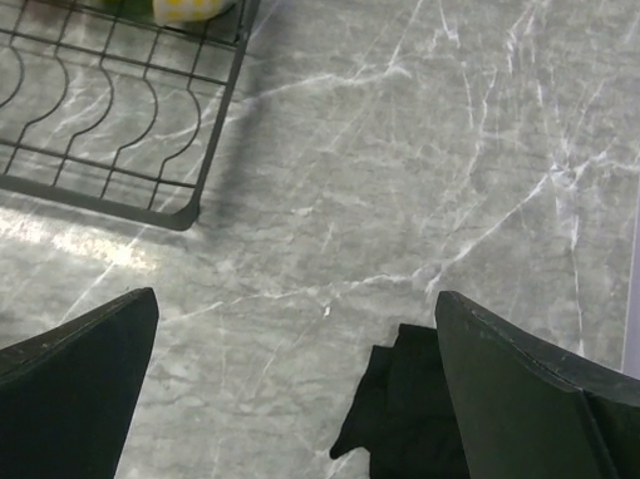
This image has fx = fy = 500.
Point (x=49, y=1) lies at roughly 406 millimetres from the camera.
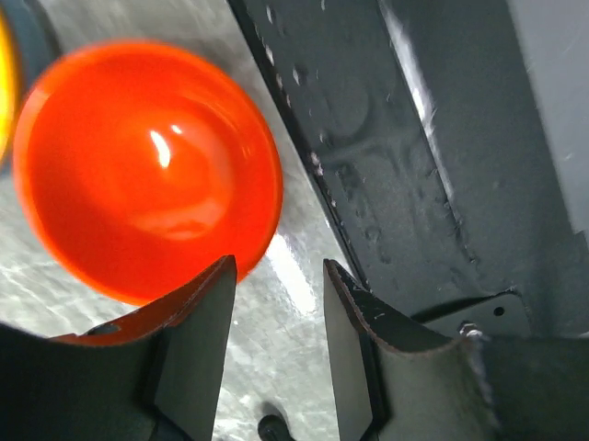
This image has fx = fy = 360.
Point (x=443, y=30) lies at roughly 177 millimetres from the camera.
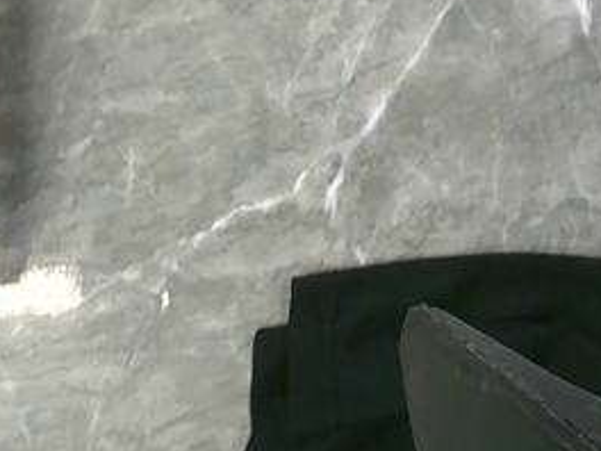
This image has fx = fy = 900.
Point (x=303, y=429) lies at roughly 371 millimetres from the camera.
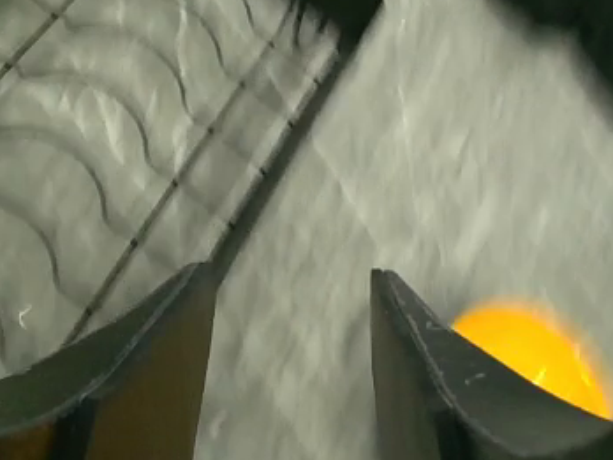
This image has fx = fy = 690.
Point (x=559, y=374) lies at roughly 364 millimetres from the camera.
